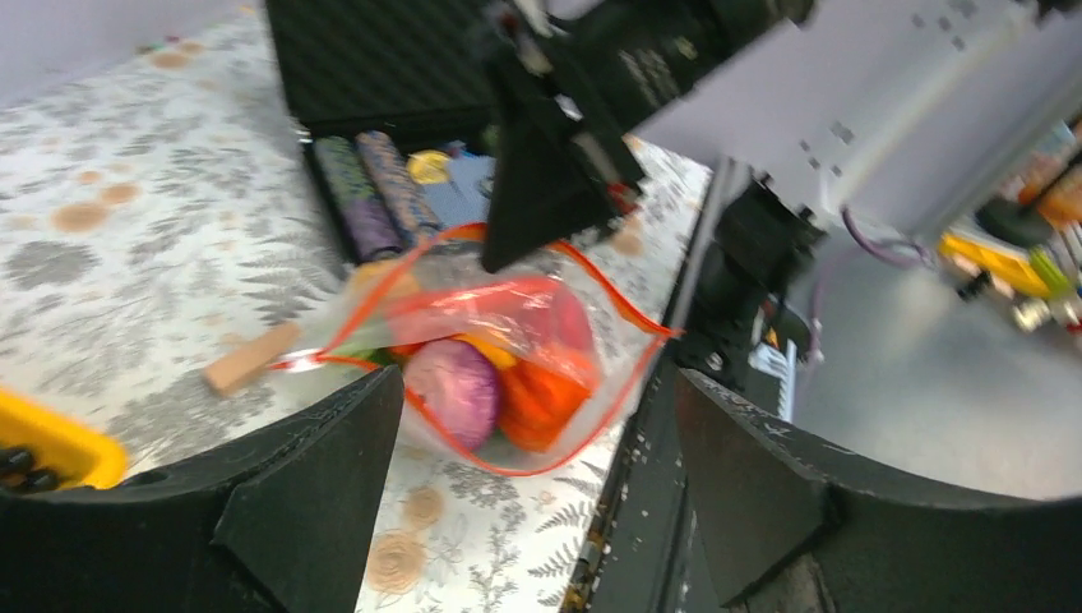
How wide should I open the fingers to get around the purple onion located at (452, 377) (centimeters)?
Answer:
4.9 centimeters.
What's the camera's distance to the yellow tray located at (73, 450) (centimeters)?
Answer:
31.4 centimeters.
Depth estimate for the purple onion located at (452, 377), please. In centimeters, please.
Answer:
34.1 centimeters.
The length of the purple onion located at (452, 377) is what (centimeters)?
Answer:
6.8 centimeters.
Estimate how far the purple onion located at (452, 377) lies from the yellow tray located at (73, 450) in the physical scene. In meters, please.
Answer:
0.221 meters.
